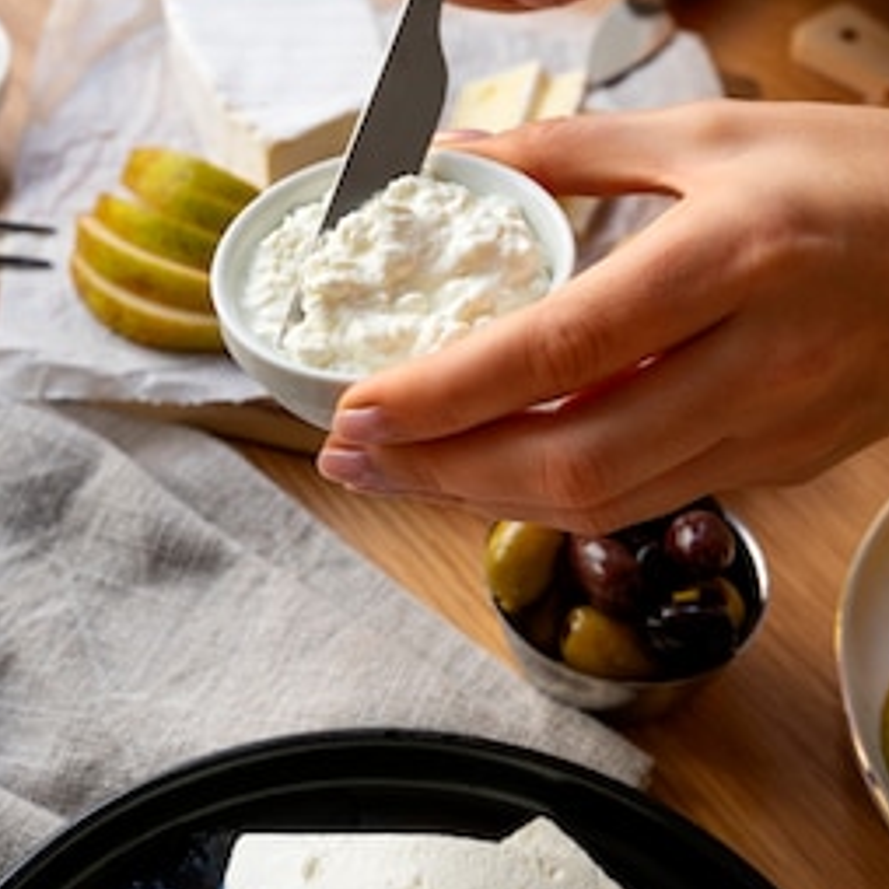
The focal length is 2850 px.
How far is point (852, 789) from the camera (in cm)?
69.7
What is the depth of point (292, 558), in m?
0.756
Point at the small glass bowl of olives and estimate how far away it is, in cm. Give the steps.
Location: (628, 607)
Edge pixels: (498, 621), (768, 593)
Size in pixels = √((768 - 498)² + (621 - 593)²) = 271 px
True size ≈ 6.6 cm
Distance = focal length × true size / size in pixels = 2850 × 6.6 / 271 = 69.4 cm
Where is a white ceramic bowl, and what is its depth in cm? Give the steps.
Location: (309, 187)
Edge pixels: (222, 327), (537, 183)
Size in pixels = √((537 - 222)² + (327 - 183)²) = 346 px
True size ≈ 8.0 cm
Distance = focal length × true size / size in pixels = 2850 × 8.0 / 346 = 65.9 cm
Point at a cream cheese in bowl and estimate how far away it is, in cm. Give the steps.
Location: (379, 274)
Edge pixels: (222, 327), (565, 215)
Size in pixels = √((565 - 222)² + (327 - 215)²) = 361 px
True size ≈ 8.2 cm
Distance = focal length × true size / size in pixels = 2850 × 8.2 / 361 = 64.7 cm
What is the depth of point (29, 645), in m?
0.732
